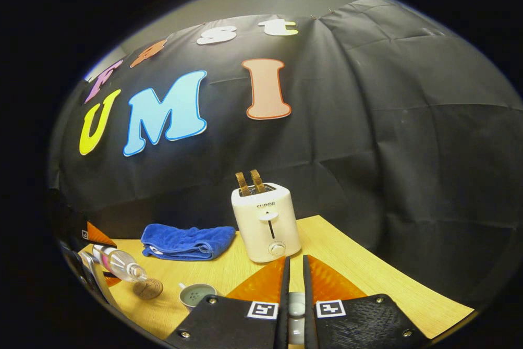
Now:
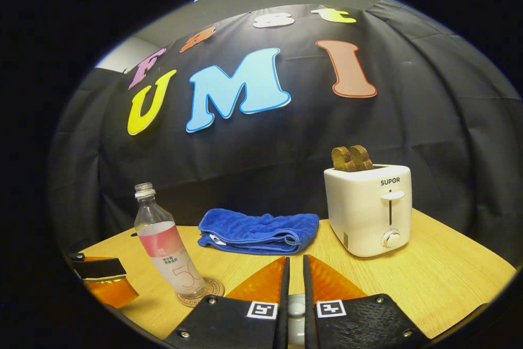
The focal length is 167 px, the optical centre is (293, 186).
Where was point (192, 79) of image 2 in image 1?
[131, 101]
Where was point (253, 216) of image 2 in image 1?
[183, 229]
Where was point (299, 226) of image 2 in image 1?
[216, 237]
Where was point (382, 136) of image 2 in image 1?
[290, 154]
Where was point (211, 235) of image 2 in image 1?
[151, 246]
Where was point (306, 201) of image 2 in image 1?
[226, 215]
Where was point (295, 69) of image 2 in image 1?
[215, 94]
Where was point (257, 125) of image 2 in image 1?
[180, 150]
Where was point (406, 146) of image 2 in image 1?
[315, 162]
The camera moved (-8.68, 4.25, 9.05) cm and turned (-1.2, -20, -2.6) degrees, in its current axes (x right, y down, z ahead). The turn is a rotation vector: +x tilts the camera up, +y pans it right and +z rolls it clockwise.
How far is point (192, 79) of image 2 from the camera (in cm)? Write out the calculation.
Match in image 1: (131, 101)
Lens distortion: too large to triangulate
Estimated depth ≈ 40.8 cm
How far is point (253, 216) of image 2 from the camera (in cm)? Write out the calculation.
Match in image 1: (183, 229)
Lens distortion: too large to triangulate
Estimated depth ≈ 49.4 cm
